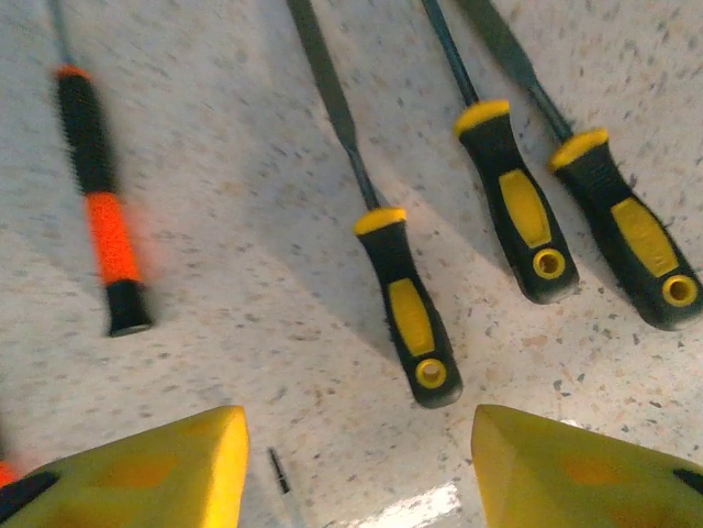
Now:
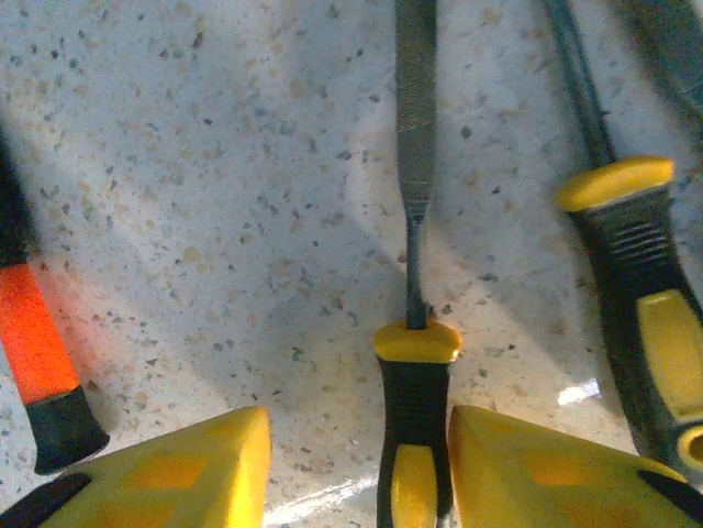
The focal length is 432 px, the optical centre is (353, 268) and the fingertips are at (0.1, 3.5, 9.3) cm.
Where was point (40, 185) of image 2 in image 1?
[128, 146]
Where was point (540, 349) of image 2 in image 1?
[455, 233]
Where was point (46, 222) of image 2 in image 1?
[130, 171]
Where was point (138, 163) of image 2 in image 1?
[196, 129]
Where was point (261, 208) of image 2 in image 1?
[276, 153]
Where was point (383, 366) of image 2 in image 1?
[361, 239]
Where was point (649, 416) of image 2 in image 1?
[515, 249]
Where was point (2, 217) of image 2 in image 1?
[92, 155]
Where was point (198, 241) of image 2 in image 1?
[232, 177]
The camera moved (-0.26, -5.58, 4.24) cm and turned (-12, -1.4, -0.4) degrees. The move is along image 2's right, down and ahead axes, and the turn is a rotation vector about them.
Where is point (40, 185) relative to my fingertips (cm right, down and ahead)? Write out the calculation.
In image 1: (128, 146)
Lens distortion: small
Without the rotation = (128, 146) rotated by (12, 1.4, 0.4) degrees = (124, 41)
Parallax in y = 41 - 185 = -144 px
Pixels from centre = 41 - 268 = -227 px
Depth = (focal length · move down - pixels from centre · move ahead) / parallax = (432 · (-5.58) - (-227) · 4.24) / (-144) = (-2410.56 - (-962.48)) / (-144) = -1448.08 / (-144) = 10.1 cm
Right of the camera = (x - centre x) · depth / focal length = (40 - 353) · 10.1 / 432 = -7.3 cm
Down from the camera = (y - centre y) · depth / focal length = (185 - 268) · 10.1 / 432 = -1.9 cm
Offset = (right, down, depth) - fingertips = (-7.3, -1.9, 10.1) - (0.1, 3.5, 9.3) = (-7.4, -5.4, 0.8) cm
Between the fingers? no
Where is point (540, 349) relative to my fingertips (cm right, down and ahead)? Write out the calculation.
In image 1: (455, 233)
Lens distortion: small
Without the rotation = (455, 233) rotated by (12, 1.4, 0.4) degrees = (471, 139)
Parallax in y = 139 - 349 = -210 px
Pixels from centre = 139 - 268 = -129 px
Depth = (focal length · move down - pixels from centre · move ahead) / parallax = (432 · (-5.58) - (-129) · 4.24) / (-210) = (-2410.56 - (-546.96)) / (-210) = -1863.6 / (-210) = 8.9 cm
Right of the camera = (x - centre x) · depth / focal length = (540 - 353) · 8.9 / 432 = 3.9 cm
Down from the camera = (y - centre y) · depth / focal length = (349 - 268) · 8.9 / 432 = 1.7 cm
Offset = (right, down, depth) - fingertips = (3.9, 1.7, 8.9) - (0.1, 3.5, 9.3) = (3.8, -1.8, -0.4) cm
Between the fingers? maybe
